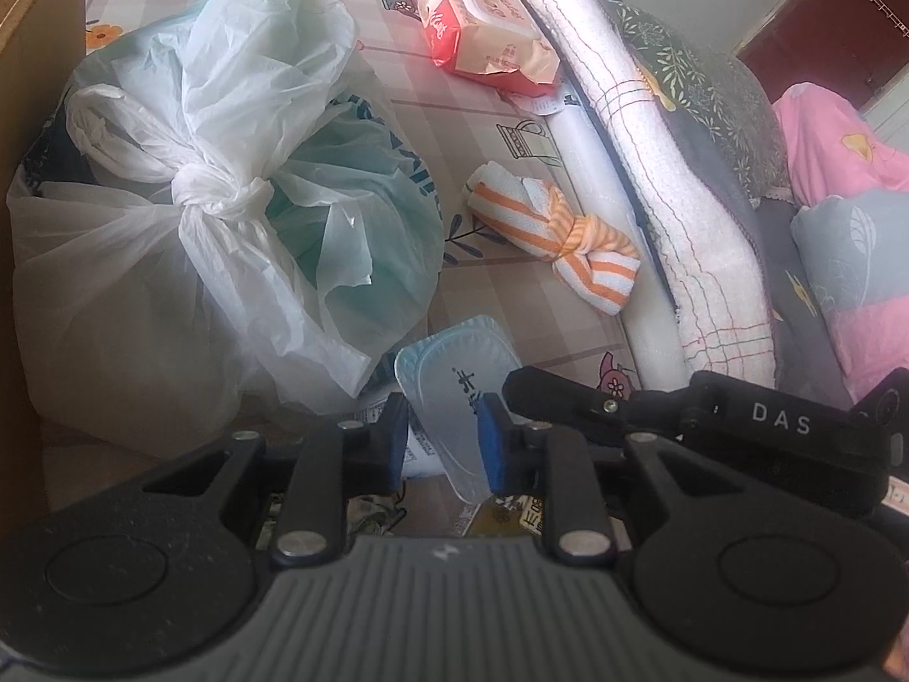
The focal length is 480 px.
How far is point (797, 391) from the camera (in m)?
0.36
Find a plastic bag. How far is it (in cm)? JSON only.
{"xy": [162, 304], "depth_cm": 13.7}
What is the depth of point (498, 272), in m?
0.31
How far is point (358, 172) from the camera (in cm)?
18.0
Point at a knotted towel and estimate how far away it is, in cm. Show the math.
Position in the image: (594, 258)
Edge pixels: (478, 169), (632, 288)
Apparent size = √((632 − 478)² + (288 − 169)²) = 195 px
True size ≈ 12.5 cm
Depth = focal length × true size ÷ apparent size = 480 × 12.5 ÷ 195 = 30.8 cm
